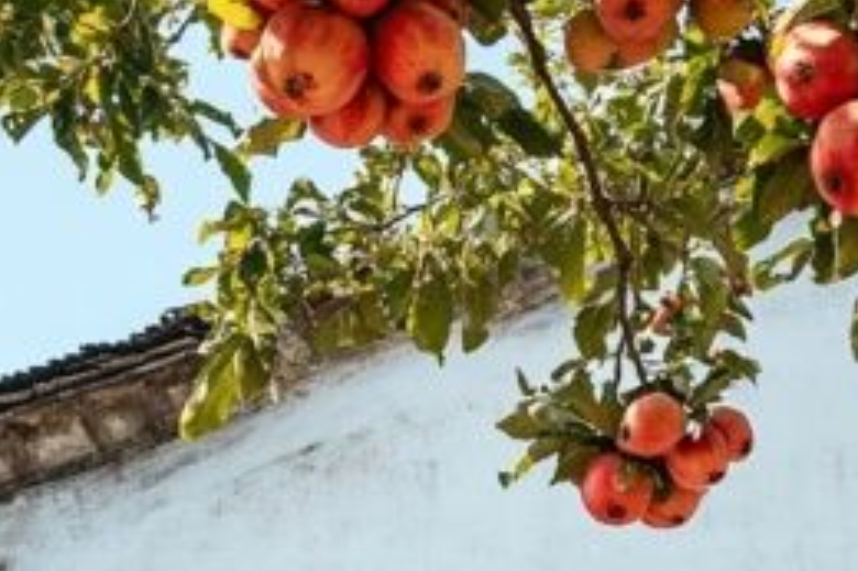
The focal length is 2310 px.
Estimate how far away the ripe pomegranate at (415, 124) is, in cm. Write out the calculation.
Opposite edges: (384, 126), (454, 115)
Actual size ~ 9.8 cm
Size in pixels = sqrt((454 - 384)**2 + (126 - 115)**2) = 71 px
Depth = focal length * actual size / size in pixels = 2310 * 9.8 / 71 = 318.8 cm
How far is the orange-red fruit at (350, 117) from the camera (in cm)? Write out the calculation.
Opposite edges: (320, 142), (386, 92)
Actual size ~ 11.4 cm
Size in pixels = sqrt((386 - 320)**2 + (142 - 92)**2) = 83 px
Depth = focal length * actual size / size in pixels = 2310 * 11.4 / 83 = 317.3 cm
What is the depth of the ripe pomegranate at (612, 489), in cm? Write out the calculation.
Opposite edges: (578, 489), (654, 489)
Actual size ~ 15.1 cm
Size in pixels = 654 - 578 = 76 px
Depth = focal length * actual size / size in pixels = 2310 * 15.1 / 76 = 459.0 cm
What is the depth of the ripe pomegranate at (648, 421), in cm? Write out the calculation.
Opposite edges: (620, 425), (686, 425)
Actual size ~ 13.1 cm
Size in pixels = 686 - 620 = 66 px
Depth = focal length * actual size / size in pixels = 2310 * 13.1 / 66 = 458.5 cm
